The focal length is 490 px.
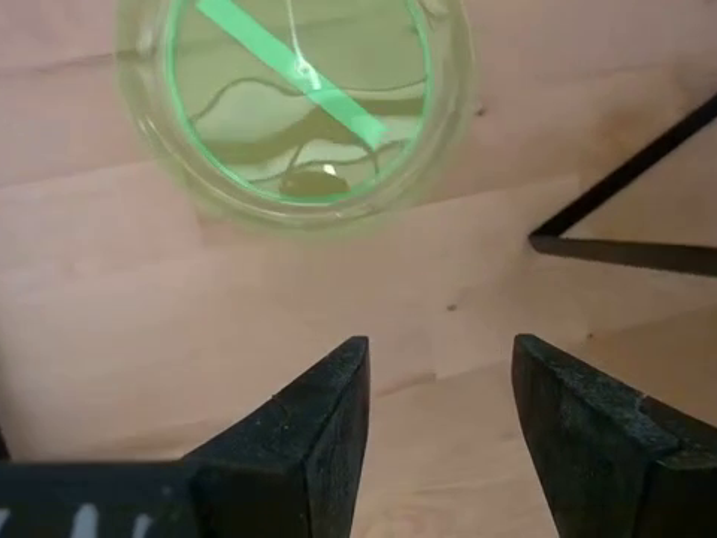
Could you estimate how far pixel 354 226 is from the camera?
245 millimetres

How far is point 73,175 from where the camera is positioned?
0.231 metres

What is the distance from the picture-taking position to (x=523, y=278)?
0.257m

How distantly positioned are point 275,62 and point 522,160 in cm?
13.1

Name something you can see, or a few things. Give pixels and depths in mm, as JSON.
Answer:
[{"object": "green plate", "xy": [295, 103], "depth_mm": 234}]

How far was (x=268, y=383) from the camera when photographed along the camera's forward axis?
0.832ft

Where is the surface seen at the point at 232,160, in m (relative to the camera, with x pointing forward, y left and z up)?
(0.236, 0.059, 0.051)

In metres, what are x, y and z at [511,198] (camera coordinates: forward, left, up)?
(0.250, -0.081, 0.038)

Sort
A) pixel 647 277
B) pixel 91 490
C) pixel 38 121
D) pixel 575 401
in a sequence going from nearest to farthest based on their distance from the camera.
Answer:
pixel 91 490
pixel 575 401
pixel 38 121
pixel 647 277

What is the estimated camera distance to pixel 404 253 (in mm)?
250

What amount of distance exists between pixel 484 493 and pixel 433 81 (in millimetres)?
230

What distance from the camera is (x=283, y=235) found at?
24.3 centimetres

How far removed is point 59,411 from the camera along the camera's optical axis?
9.70 inches

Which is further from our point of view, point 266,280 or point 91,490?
point 266,280

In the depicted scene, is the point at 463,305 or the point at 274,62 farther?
the point at 463,305

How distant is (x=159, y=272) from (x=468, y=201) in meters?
0.157

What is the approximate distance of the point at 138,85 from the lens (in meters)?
0.228

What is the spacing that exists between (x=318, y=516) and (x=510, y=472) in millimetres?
247
